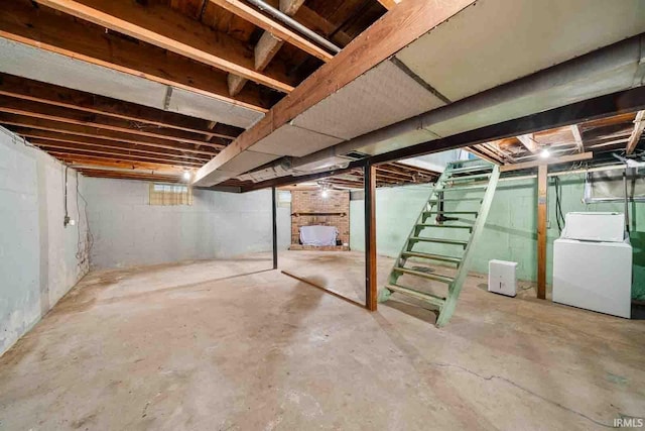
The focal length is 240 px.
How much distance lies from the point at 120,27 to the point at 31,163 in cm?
293

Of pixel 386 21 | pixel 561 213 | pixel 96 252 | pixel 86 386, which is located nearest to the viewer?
pixel 386 21

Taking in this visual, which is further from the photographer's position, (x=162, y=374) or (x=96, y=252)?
(x=96, y=252)

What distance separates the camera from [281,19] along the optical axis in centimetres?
103

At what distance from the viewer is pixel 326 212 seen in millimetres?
7781

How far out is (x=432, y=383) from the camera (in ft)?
5.33

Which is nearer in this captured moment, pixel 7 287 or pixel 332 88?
pixel 332 88

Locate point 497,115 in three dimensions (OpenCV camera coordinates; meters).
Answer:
(1.10, -0.63, 1.49)

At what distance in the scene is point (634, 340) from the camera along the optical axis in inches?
83.5

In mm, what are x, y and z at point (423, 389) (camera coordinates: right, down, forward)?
(673, 1151, 1568)

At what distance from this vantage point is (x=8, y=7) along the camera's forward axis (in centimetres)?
106

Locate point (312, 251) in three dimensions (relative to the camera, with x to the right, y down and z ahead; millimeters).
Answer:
(-294, 1116, 7262)

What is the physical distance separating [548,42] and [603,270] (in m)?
3.19

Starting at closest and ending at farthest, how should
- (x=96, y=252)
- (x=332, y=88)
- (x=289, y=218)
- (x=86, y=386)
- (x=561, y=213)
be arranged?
(x=332, y=88) < (x=86, y=386) < (x=561, y=213) < (x=96, y=252) < (x=289, y=218)

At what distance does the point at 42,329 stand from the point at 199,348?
1.81 m

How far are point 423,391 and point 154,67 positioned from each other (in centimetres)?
266

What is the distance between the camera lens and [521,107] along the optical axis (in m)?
1.37

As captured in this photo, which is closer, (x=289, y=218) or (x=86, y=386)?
(x=86, y=386)

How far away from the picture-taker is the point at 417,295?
9.04ft

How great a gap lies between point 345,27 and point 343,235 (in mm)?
6766

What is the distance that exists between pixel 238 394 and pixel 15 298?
2.45 metres

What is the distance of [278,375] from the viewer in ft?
5.59

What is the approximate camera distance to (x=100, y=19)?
0.99m
